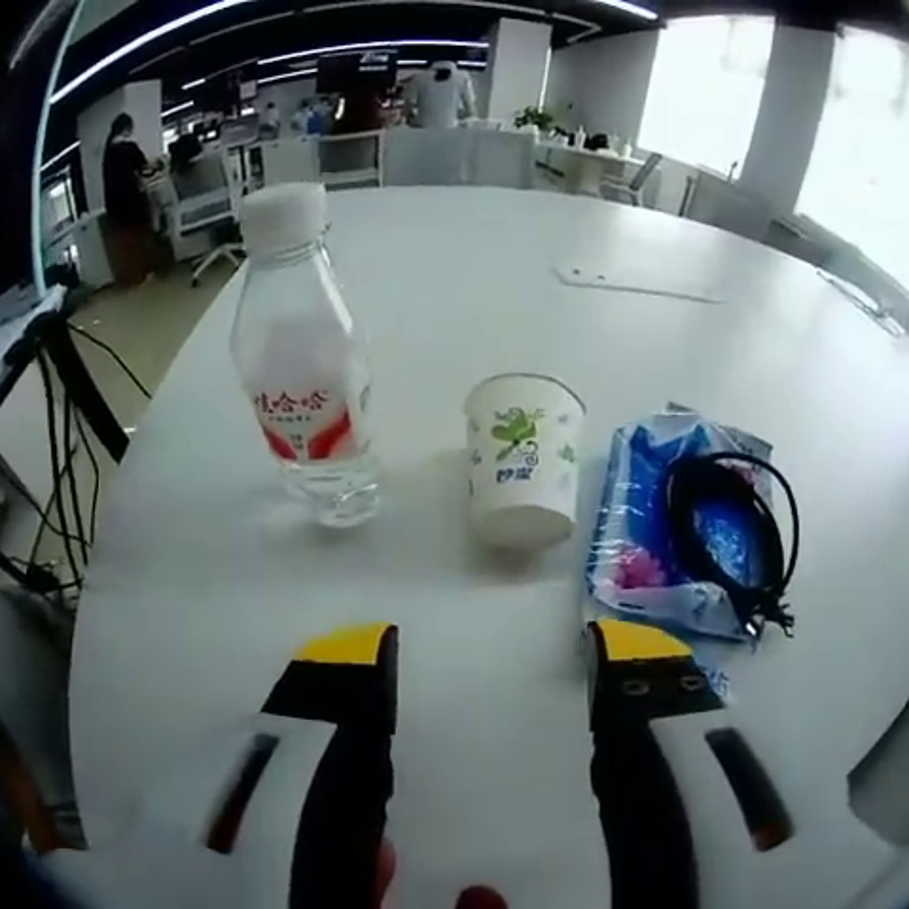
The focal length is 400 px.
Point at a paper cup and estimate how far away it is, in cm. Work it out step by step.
Location: (525, 417)
Endpoints: (470, 462), (576, 462)
Apparent size = 576 − 470 = 106 px
Real size ≈ 5.4 cm
Distance from the camera = focal length × real size ÷ apparent size = 400 × 5.4 ÷ 106 = 20.4 cm
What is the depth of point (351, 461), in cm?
17.8
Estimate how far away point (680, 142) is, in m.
2.805
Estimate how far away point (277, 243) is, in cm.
10.5
